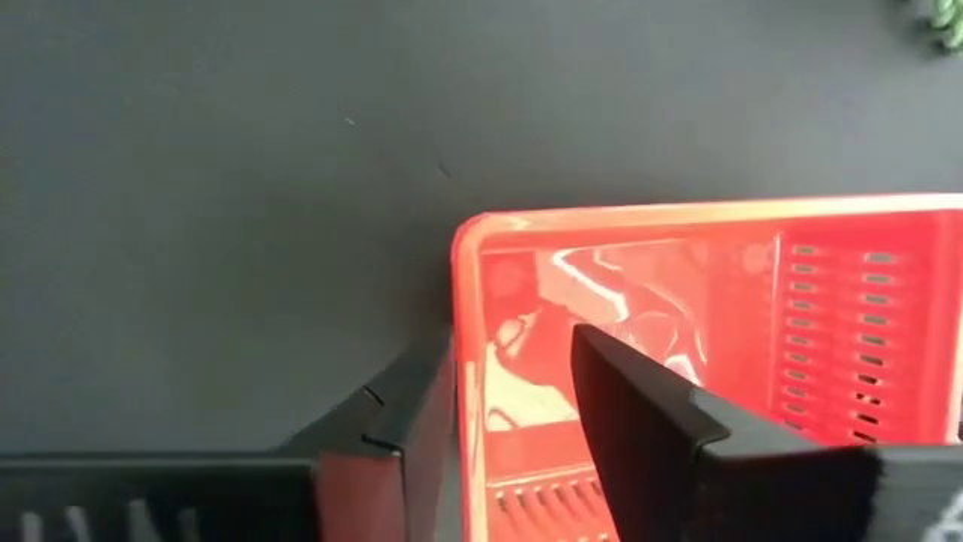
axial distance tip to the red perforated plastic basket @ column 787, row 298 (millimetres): 75
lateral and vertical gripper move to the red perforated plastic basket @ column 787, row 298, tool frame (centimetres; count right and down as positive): 10.7, 2.1
